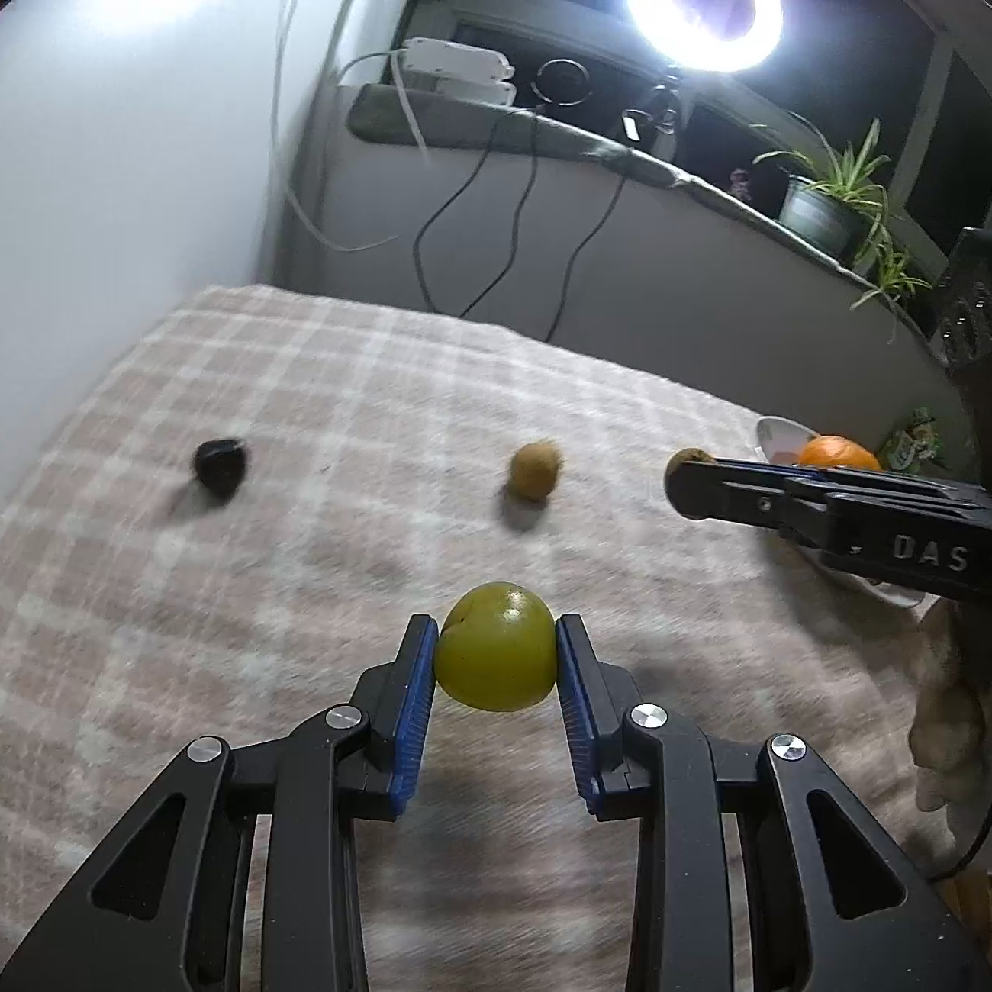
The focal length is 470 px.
[INFO] less depth (the potted plant vs the yellow-green plum): yellow-green plum
[INFO] line length the yellow-green plum at (496, 647) to the checked cloth at (353, 428) (centimetres): 15.2
[INFO] depth at the checked cloth (centimetres): 22.1
[INFO] width of the yellow-green plum in scene (centimetres): 2.9
